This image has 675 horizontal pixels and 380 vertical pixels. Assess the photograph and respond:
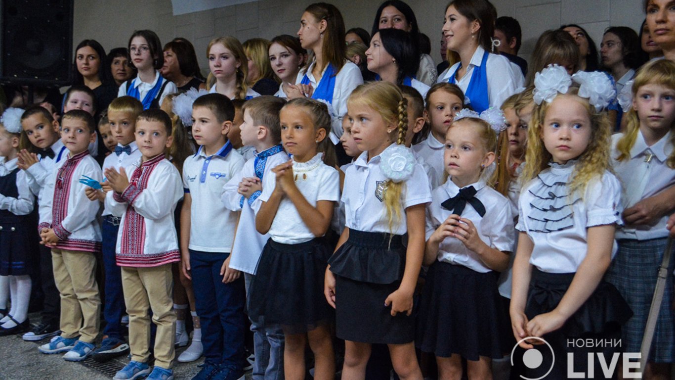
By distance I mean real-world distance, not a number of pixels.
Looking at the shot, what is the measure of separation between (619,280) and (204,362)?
6.83 ft

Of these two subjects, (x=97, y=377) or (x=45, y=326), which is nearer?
(x=97, y=377)

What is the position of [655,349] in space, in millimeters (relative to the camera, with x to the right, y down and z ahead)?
(1091, 546, 2123)

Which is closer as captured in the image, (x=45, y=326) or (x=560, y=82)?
(x=560, y=82)

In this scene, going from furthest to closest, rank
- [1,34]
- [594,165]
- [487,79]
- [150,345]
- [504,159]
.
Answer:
[1,34] → [150,345] → [487,79] → [504,159] → [594,165]

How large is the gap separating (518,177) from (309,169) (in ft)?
2.76

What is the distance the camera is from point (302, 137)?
8.35 feet

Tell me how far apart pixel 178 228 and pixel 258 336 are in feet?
3.10

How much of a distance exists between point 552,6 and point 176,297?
316 cm

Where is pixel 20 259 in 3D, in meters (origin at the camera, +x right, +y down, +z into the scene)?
(-2.08, 0.46, 4.07)

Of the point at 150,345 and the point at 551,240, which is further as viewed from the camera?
the point at 150,345

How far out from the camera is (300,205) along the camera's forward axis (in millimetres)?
2473

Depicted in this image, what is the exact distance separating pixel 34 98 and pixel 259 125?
3.03 metres

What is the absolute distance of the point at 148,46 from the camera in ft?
14.2

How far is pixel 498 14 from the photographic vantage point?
4570 mm

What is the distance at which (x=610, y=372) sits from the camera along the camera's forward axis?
1.97 m

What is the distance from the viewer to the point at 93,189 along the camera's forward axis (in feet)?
11.1

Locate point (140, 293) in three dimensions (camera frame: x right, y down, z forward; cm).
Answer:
(-103, 54, 326)

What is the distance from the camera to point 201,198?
10.2ft

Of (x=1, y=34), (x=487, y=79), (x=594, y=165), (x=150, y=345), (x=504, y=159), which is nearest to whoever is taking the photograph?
(x=594, y=165)

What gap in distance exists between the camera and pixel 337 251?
7.95ft

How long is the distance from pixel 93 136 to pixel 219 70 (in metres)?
0.88

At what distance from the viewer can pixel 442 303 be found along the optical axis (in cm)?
229
